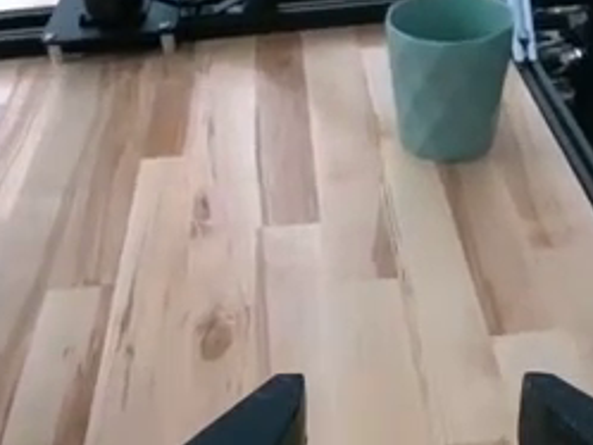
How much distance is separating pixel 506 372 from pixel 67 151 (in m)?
0.40

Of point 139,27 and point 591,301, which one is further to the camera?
point 139,27

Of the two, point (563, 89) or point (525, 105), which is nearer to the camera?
point (525, 105)

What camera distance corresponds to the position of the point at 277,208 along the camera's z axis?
0.55 m

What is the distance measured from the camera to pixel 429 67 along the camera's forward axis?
520mm

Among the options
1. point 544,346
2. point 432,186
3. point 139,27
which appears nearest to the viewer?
point 544,346

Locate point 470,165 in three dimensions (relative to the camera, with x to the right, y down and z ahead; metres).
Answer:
(0.128, -0.041, 0.563)

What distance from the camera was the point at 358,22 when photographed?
0.78 meters

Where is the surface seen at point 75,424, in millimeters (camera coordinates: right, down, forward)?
(-117, 108, 410)

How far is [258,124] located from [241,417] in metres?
0.56

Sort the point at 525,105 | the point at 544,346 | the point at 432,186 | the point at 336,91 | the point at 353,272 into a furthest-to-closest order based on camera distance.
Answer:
the point at 336,91
the point at 525,105
the point at 432,186
the point at 353,272
the point at 544,346

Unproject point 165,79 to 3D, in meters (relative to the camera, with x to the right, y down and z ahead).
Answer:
(-0.117, -0.128, 0.720)

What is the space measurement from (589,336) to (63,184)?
39.3 cm

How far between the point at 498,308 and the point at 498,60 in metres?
0.18

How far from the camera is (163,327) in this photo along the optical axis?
46.2 cm

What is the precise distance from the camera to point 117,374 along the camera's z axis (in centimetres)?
43.6

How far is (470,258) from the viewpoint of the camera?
483 mm

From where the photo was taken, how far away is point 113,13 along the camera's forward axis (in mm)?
761

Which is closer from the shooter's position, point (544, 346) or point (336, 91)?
point (544, 346)

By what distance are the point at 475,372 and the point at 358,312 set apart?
80 mm

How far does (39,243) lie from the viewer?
539mm

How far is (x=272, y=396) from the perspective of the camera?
96mm

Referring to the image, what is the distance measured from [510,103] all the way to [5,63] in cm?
48.1
